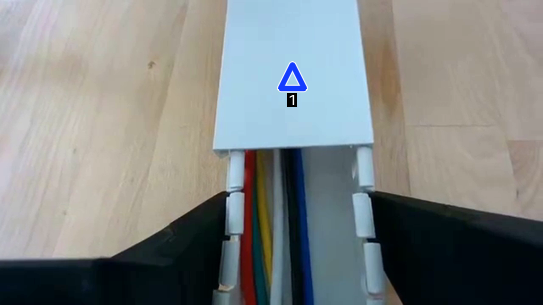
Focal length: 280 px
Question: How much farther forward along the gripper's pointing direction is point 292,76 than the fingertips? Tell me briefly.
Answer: 0.5 cm along the approach axis.

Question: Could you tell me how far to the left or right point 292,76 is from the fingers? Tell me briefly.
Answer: Just about 0.3 cm to the left.

